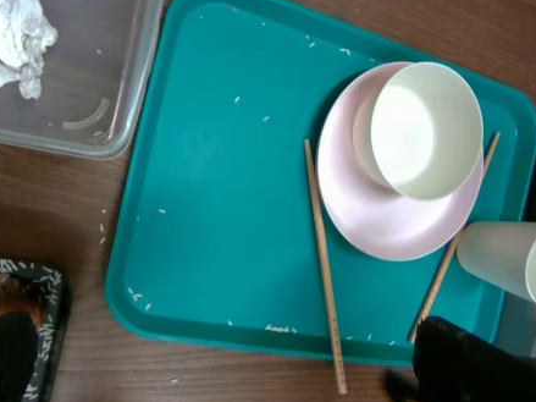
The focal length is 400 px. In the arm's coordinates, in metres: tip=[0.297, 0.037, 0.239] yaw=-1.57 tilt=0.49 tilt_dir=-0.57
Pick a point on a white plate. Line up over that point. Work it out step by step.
White plate: pixel (398, 227)
Going straight down, the gripper lands at: (145, 216)
Offset right in the image ≈ 0.247 m
Offset up in the image ≈ -0.017 m
Image right, in the arm's axes = (cos(yaw), sin(yaw)) = (cos(-1.57), sin(-1.57)) = (0.001, -1.000)
Image up, in the arm's axes = (-sin(yaw), cos(yaw)) = (1.000, 0.001)
Move = offset right × image right + offset up × image up = 0.247 × (0.001, -1.000) + (-0.017) × (1.000, 0.001) = (-0.017, -0.247) m
Target = tip + move = (0.297, 0.037) + (-0.017, -0.247) = (0.280, -0.210) m
Length of the move = √((-0.017)² + (-0.247)²) = 0.248 m
Lined up to begin with (within 0.02 m)? 0.248 ≥ 0.02, so no
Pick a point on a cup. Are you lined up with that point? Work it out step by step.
Cup: pixel (528, 257)
Going straight down, the gripper lands at: (145, 216)
Offset right in the image ≈ 0.315 m
Offset up in the image ≈ -0.033 m
Image right, in the arm's axes = (cos(yaw), sin(yaw)) = (cos(-1.57), sin(-1.57)) = (0.001, -1.000)
Image up, in the arm's axes = (-sin(yaw), cos(yaw)) = (1.000, 0.001)
Move = offset right × image right + offset up × image up = 0.315 × (0.001, -1.000) + (-0.033) × (1.000, 0.001) = (-0.033, -0.315) m
Target = tip + move = (0.297, 0.037) + (-0.033, -0.315) = (0.264, -0.278) m
Length of the move = √((-0.033)² + (-0.315)²) = 0.317 m
Lined up (within 0.02 m)? 0.317 ≥ 0.02, so no
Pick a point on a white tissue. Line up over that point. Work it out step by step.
White tissue: pixel (1, 37)
Going straight down, the gripper lands at: (145, 216)
Offset right in the image ≈ -0.095 m
Offset up in the image ≈ 0.124 m
Image right, in the arm's axes = (cos(yaw), sin(yaw)) = (cos(-1.57), sin(-1.57)) = (0.001, -1.000)
Image up, in the arm's axes = (-sin(yaw), cos(yaw)) = (1.000, 0.001)
Move = offset right × image right + offset up × image up = -0.095 × (0.001, -1.000) + 0.124 × (1.000, 0.001) = (0.124, 0.095) m
Target = tip + move = (0.297, 0.037) + (0.124, 0.095) = (0.421, 0.132) m
Length of the move = √(0.124² + 0.095²) = 0.156 m
Lined up to begin with (within 0.02 m)? 0.156 ≥ 0.02, so no
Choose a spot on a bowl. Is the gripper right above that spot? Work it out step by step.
Bowl: pixel (416, 124)
Going straight down, the gripper lands at: (145, 216)
Offset right in the image ≈ 0.261 m
Offset up in the image ≈ 0.086 m
Image right, in the arm's axes = (cos(yaw), sin(yaw)) = (cos(-1.57), sin(-1.57)) = (0.001, -1.000)
Image up, in the arm's axes = (-sin(yaw), cos(yaw)) = (1.000, 0.001)
Move = offset right × image right + offset up × image up = 0.261 × (0.001, -1.000) + 0.086 × (1.000, 0.001) = (0.086, -0.261) m
Target = tip + move = (0.297, 0.037) + (0.086, -0.261) = (0.383, -0.224) m
Length of the move = √(0.086² + (-0.261)²) = 0.275 m
Lined up (within 0.02 m)? 0.275 ≥ 0.02, so no
